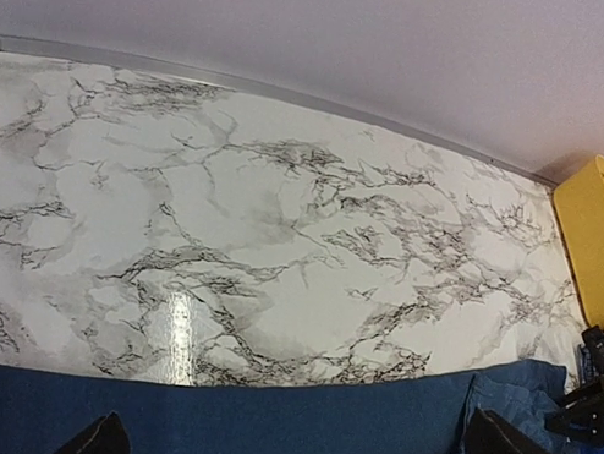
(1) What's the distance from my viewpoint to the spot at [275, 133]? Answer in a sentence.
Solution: I'd say 0.416 meters.
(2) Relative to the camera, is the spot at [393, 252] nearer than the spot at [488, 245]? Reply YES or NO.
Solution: YES
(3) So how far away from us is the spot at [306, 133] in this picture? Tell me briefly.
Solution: 0.436 meters.
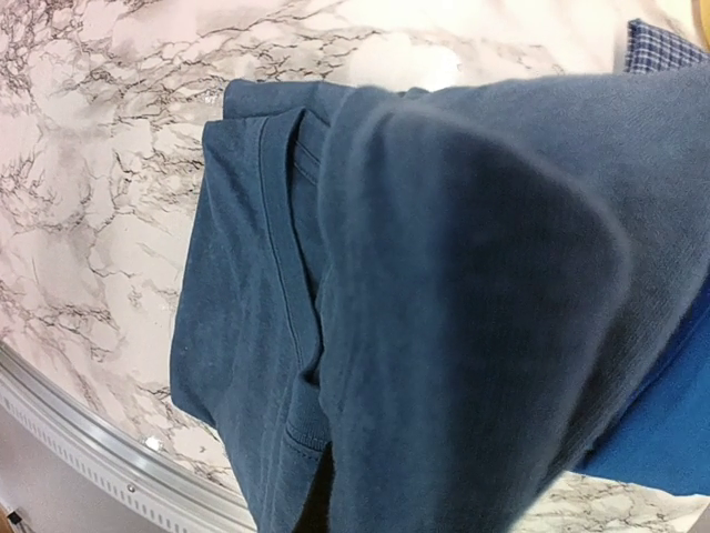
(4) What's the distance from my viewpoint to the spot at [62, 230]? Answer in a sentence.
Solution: I'd say 0.275 meters.
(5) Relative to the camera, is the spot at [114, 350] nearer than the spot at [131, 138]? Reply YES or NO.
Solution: NO
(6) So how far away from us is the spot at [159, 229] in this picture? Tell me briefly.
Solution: 0.249 meters.
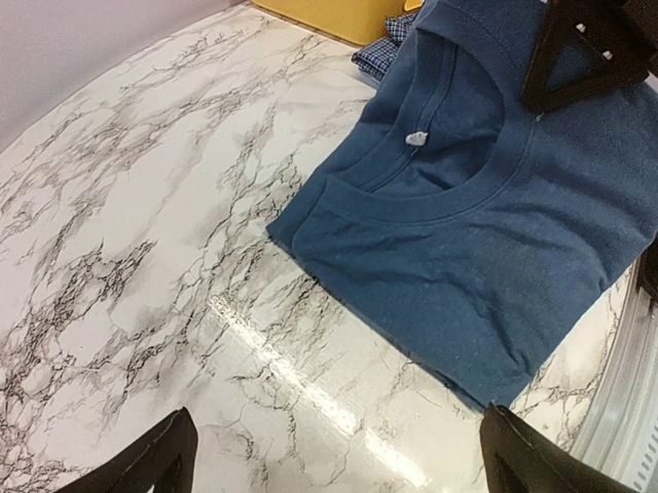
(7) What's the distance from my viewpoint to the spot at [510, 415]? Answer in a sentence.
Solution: I'd say 0.080 meters.
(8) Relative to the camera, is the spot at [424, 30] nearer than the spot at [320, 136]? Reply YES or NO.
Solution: YES
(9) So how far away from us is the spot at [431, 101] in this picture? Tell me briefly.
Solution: 0.213 meters.
